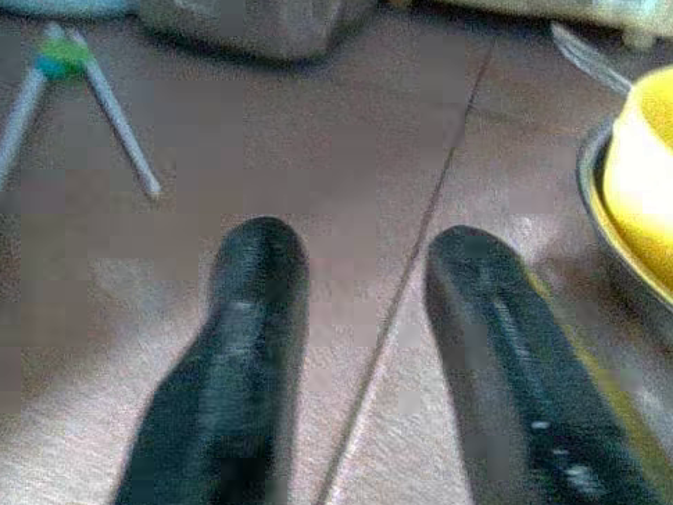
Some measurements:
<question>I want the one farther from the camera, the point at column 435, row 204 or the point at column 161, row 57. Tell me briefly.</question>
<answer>I'd go with the point at column 161, row 57.</answer>
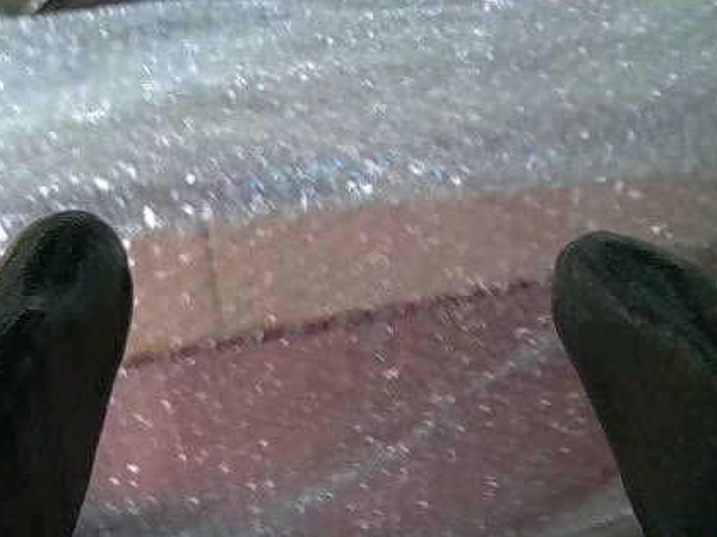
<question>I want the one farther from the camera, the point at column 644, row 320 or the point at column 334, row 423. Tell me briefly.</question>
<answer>I'd go with the point at column 334, row 423.</answer>
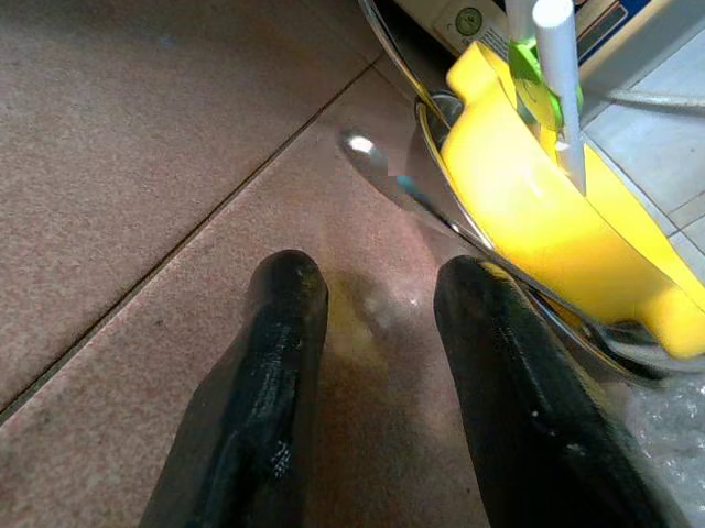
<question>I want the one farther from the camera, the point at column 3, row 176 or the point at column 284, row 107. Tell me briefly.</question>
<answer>I'd go with the point at column 284, row 107.</answer>
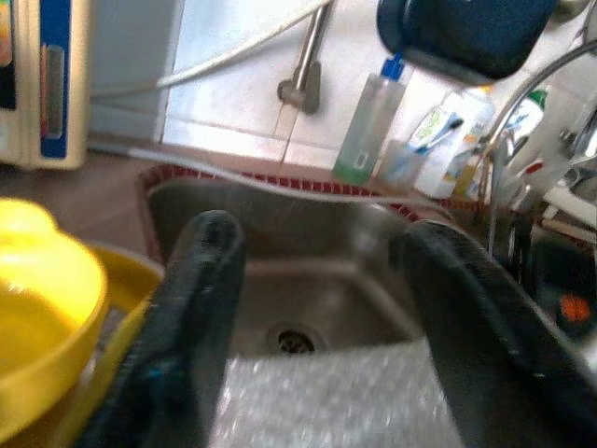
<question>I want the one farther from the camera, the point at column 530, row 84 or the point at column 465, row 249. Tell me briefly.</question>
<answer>I'd go with the point at column 530, row 84.</answer>
